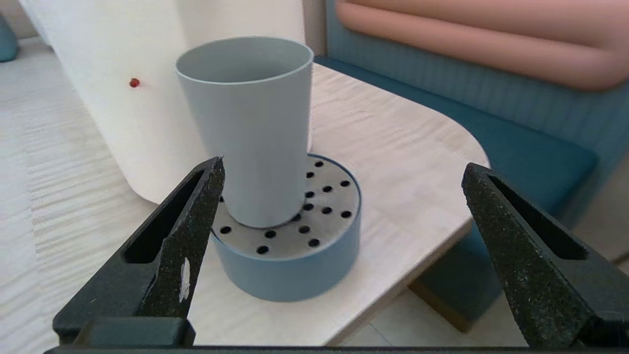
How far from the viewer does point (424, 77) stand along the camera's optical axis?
44.13 inches

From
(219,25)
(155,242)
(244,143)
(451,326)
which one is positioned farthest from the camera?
(451,326)

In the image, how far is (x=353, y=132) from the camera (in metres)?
0.413

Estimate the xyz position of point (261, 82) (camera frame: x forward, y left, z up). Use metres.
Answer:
(0.156, 0.025, 0.048)

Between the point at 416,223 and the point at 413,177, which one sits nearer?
the point at 416,223

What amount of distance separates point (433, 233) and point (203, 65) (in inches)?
8.88

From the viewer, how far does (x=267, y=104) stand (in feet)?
0.542

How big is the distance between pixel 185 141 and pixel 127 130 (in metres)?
0.048

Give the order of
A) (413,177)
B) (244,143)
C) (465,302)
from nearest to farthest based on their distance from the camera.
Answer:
(244,143) < (413,177) < (465,302)

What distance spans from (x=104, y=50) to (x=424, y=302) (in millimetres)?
1000

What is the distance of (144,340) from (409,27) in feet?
3.887

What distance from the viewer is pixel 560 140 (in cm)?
85.5

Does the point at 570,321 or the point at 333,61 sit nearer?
the point at 570,321

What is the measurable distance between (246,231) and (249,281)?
1.39 inches

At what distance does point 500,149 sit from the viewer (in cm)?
83.5

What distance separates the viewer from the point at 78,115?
49.5 centimetres

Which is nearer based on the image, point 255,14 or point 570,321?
point 570,321

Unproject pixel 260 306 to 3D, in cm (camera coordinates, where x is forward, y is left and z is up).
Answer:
(23.3, 3.8, -9.1)

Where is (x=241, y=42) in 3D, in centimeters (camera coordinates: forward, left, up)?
(20.8, 4.7, 9.0)

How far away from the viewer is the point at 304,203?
248 mm

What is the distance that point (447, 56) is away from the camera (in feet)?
3.321

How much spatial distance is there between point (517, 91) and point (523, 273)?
1001 mm

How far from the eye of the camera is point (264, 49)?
21.0 centimetres
